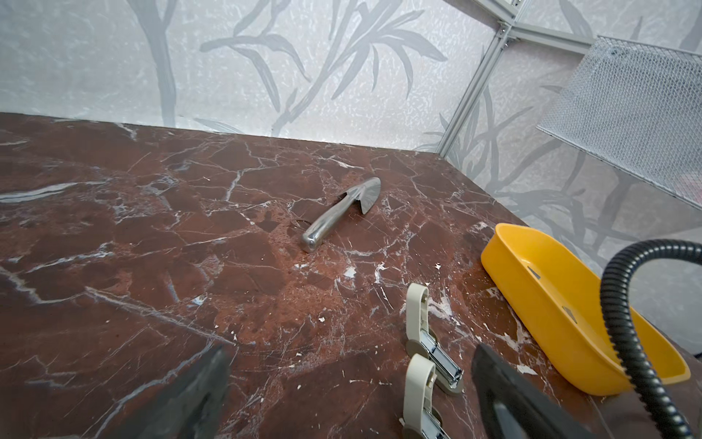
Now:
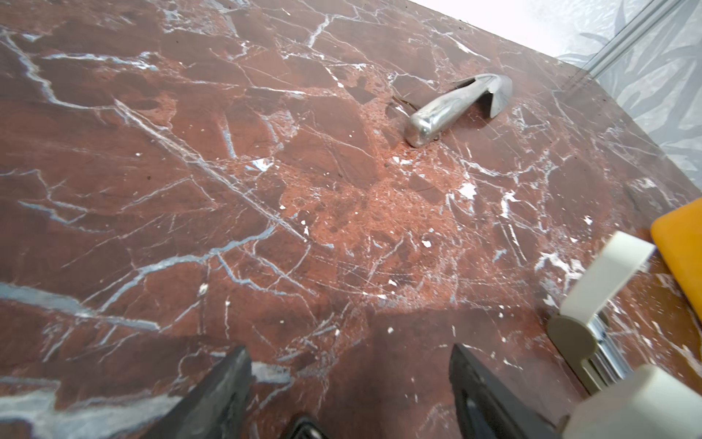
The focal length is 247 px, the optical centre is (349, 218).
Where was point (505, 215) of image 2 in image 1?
[377, 281]
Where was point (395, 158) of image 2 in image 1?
[296, 265]
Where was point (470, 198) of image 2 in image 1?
[351, 277]
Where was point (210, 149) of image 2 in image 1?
[160, 301]
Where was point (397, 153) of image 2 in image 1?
[298, 261]
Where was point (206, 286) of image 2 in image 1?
hidden
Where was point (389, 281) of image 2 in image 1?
[297, 354]
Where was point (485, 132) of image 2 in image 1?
[361, 225]
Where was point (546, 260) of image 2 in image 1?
hidden
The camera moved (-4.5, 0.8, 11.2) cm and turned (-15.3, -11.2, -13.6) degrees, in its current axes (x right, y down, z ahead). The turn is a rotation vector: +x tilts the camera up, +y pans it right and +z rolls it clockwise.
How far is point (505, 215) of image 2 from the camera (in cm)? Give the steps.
Match in image 1: (377, 281)
Lens distortion: small
With the camera's turn undone = (377, 281) rotated by (15.3, 11.2, 13.6) degrees = (417, 226)
Parallax in x = 417 − 505 = -88 px
Pixels from centre = 417 − 349 = 68 px
Depth = (focal length × move right − pixels from centre × move ahead) / parallax = (247 × (-4.5) − 68 × 11.2) / (-88) = (-1111.5 − 761.6) / (-88) = -1873.1 / (-88) = 21.3 cm
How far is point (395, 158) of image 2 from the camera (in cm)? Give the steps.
Match in image 1: (296, 265)
Lens distortion: small
With the camera's turn undone = (296, 265) rotated by (15.3, 11.2, 13.6) degrees = (344, 191)
Parallax in x = 344 − 395 = -51 px
Pixels from centre = 344 − 349 = -5 px
Depth = (focal length × move right − pixels from centre × move ahead) / parallax = (247 × (-4.5) − (-5) × 11.2) / (-51) = (-1111.5 − (-56)) / (-51) = -1055.5 / (-51) = 20.7 cm
